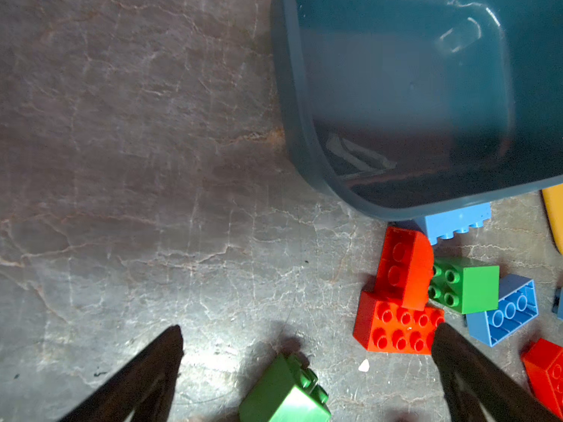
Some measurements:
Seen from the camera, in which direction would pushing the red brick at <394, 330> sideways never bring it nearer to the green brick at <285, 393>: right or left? Right.
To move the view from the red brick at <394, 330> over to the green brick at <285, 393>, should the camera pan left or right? Left.
